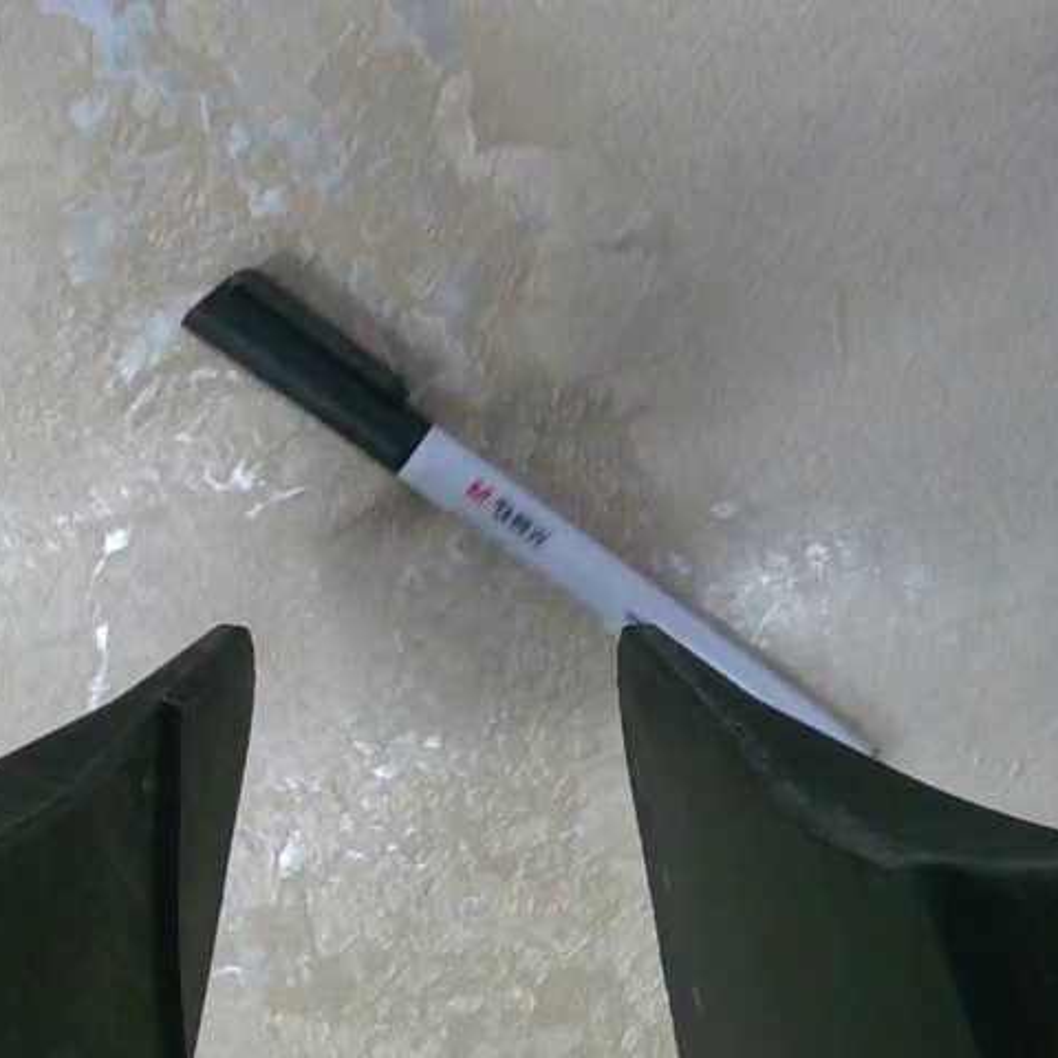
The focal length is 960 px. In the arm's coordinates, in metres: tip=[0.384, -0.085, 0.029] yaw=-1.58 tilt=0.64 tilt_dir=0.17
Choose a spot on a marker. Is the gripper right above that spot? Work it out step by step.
Marker: pixel (530, 530)
Where the gripper would land: (451, 601)
Gap right in the picture: about 0.014 m
Gap up in the picture: about 0.013 m
Picture right, in the arm's axes = (cos(yaw), sin(yaw)) = (cos(-1.58), sin(-1.58)) = (-0.009, -1.000)
Picture up, in the arm's axes = (-sin(yaw), cos(yaw)) = (1.000, -0.009)
Move = gap right * picture right + gap up * picture up = 0.014 * (-0.009, -1.000) + 0.013 * (1.000, -0.009) = (0.013, -0.014) m
Goal = tip + move = (0.384, -0.085) + (0.013, -0.014) = (0.397, -0.099) m
Distance to move = sqrt(0.013^2 + (-0.014)^2) = 0.019 m
Lined up (within 0.02 m)? 0.019 < 0.02, so yes
